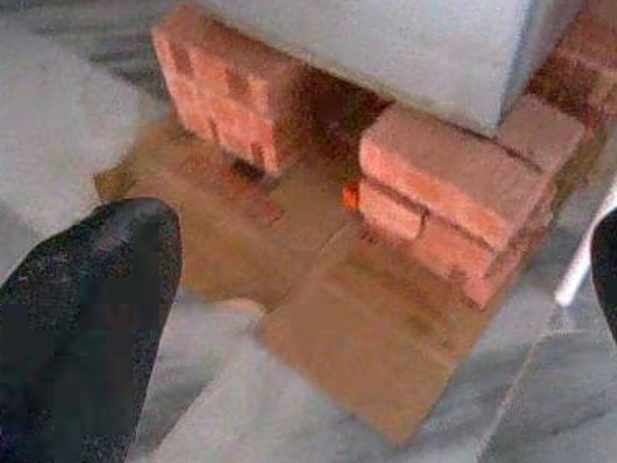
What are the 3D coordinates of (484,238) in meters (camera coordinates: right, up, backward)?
(0.201, -0.009, -0.746)

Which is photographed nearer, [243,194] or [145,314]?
[145,314]

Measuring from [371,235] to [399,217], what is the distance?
0.323 ft

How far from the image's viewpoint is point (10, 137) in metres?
1.041

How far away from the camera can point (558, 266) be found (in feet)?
2.869

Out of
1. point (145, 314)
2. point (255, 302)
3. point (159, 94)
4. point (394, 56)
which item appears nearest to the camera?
point (145, 314)

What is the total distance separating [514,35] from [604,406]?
46.0cm

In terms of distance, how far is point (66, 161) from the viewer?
3.306 ft

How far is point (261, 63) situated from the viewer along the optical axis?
0.839 meters

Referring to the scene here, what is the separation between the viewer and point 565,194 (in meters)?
0.904

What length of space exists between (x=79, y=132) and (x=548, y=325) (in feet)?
2.444

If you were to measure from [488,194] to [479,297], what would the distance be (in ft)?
0.563

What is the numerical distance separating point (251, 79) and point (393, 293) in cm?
32.9

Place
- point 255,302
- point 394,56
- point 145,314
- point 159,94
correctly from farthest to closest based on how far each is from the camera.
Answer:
point 159,94, point 255,302, point 394,56, point 145,314

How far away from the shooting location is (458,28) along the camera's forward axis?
64.0 cm

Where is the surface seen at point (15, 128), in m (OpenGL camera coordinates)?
(-0.455, 0.160, -1.048)

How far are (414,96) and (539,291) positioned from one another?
1.041 feet

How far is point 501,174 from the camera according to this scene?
0.729 metres

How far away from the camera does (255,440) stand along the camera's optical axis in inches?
30.78

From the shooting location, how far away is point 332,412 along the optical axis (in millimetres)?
793

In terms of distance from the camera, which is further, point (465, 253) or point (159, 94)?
point (159, 94)

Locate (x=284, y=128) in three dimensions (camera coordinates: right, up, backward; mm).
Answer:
(-32, 141, -908)
